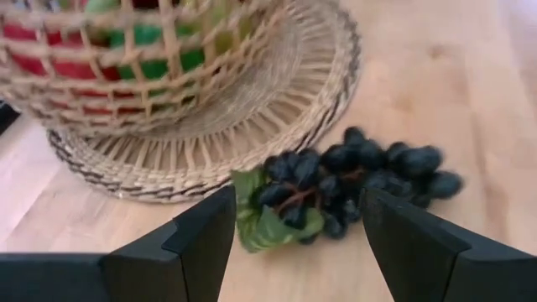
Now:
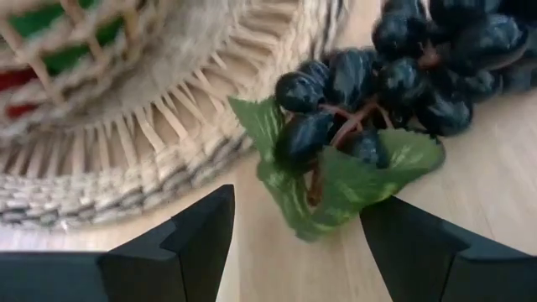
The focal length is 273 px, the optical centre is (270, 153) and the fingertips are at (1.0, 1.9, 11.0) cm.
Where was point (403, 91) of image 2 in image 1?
[327, 191]
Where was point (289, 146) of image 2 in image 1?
[258, 198]
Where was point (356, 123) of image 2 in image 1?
[299, 198]
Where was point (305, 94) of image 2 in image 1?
[278, 172]
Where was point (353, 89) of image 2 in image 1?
[303, 179]
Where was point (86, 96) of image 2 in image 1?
[165, 116]
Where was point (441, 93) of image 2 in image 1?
[351, 199]
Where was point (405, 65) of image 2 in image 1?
[332, 179]
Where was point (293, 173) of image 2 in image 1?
[258, 212]
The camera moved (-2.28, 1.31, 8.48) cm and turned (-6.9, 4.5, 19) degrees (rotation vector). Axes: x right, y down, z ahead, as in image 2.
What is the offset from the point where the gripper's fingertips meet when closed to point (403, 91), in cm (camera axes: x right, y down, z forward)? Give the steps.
Match in image 1: (327, 191)
Lens distortion: small
Corrected for the turn = (327, 191) rotated by (6.9, -4.5, -19) degrees = (309, 141)
Shift in x = 309 − 403 = -94 px
Pixels from centre = 309 − 270 = 39 px
Depth = (focal length × move right − pixels from centre × move ahead) / shift = (273 × (-2.28) − 39 × 8.48) / (-94) = (-622.44 − 330.72) / (-94) = -953.16 / (-94) = 10.1 cm
Right of the camera = (x − centre x) × depth / focal length = (403 − 270) × 10.1 / 273 = 4.9 cm
Down from the camera = (y − centre y) × depth / focal length = (91 − 153) × 10.1 / 273 = -2.3 cm
From the fingertips = (right, down, depth) − fingertips = (4.9, -2.3, 10.1) − (1.0, 1.9, 11.0) = (3.9, -4.2, -0.9) cm
Would the fingertips close on that exact spot? no
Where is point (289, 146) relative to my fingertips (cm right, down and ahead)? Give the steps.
Match in image 1: (258, 198)
Lens distortion: small
Corrected for the turn = (258, 198) rotated by (6.9, -4.5, -19) degrees = (247, 170)
Shift in x = 247 − 289 = -42 px
Pixels from centre = 247 − 270 = -23 px
Depth = (focal length × move right − pixels from centre × move ahead) / shift = (273 × (-2.28) − (-23) × 8.48) / (-42) = (-622.44 − (-195.04)) / (-42) = -427.4 / (-42) = 10.2 cm
Right of the camera = (x − centre x) × depth / focal length = (289 − 270) × 10.2 / 273 = 0.7 cm
Down from the camera = (y − centre y) × depth / focal length = (146 − 153) × 10.2 / 273 = -0.3 cm
From the fingertips = (right, down, depth) − fingertips = (0.7, -0.3, 10.2) − (1.0, 1.9, 11.0) = (-0.3, -2.2, -0.8) cm
Would the fingertips close on that exact spot? no
